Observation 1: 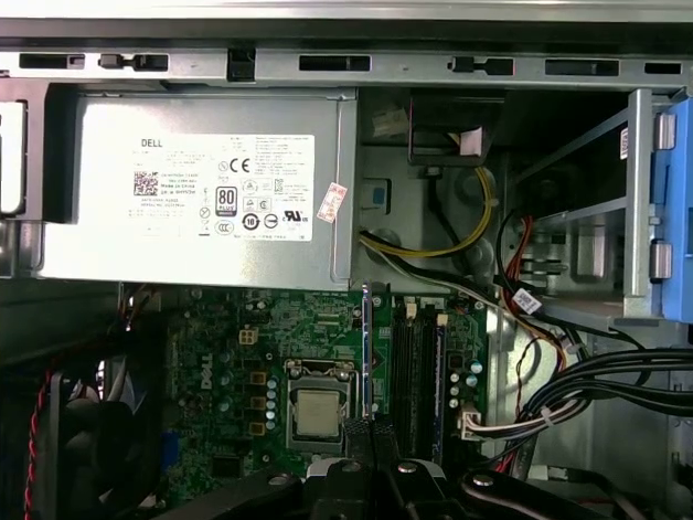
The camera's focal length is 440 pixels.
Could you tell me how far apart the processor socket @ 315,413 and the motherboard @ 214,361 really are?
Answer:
Estimated: 8.2cm.
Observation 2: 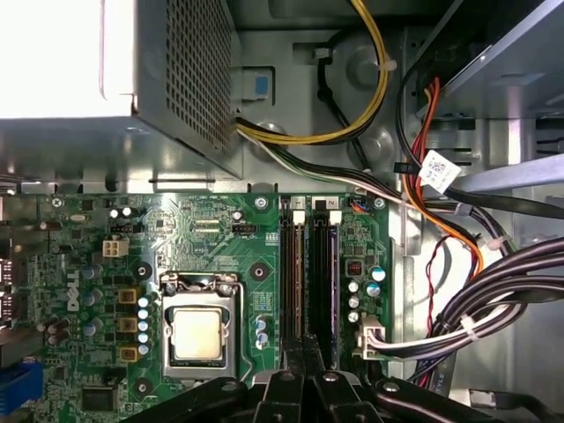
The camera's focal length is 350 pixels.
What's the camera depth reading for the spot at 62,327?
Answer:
I'd estimate 22.1cm.
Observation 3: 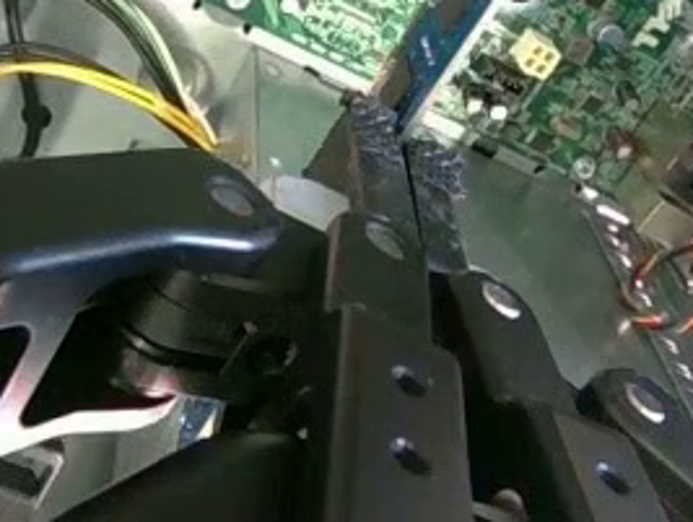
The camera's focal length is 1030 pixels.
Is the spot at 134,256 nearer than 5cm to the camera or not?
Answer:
no
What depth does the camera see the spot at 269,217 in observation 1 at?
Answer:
17.6cm, roughly.
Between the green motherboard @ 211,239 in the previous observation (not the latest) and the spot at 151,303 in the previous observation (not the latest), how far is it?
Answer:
I'd say 5.5cm.
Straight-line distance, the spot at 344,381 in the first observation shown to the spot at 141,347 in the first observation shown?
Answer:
Approximately 13.7cm.
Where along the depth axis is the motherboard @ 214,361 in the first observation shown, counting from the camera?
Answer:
Estimated at 31.9cm.
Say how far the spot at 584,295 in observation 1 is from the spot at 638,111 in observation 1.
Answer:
It comes to 18.1cm.
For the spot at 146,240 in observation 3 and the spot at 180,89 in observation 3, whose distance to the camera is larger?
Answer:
The more distant is the spot at 180,89 in observation 3.
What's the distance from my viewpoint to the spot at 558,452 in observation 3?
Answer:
It's roughly 9.4cm from the lens.
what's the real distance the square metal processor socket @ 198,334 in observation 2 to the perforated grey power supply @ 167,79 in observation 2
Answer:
Estimated: 16.2cm.
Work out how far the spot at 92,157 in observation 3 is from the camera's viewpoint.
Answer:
Looks like 10.9cm.
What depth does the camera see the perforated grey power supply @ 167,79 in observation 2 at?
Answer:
Depth: 9.8cm.
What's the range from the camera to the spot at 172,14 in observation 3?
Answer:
Maybe 32.3cm.
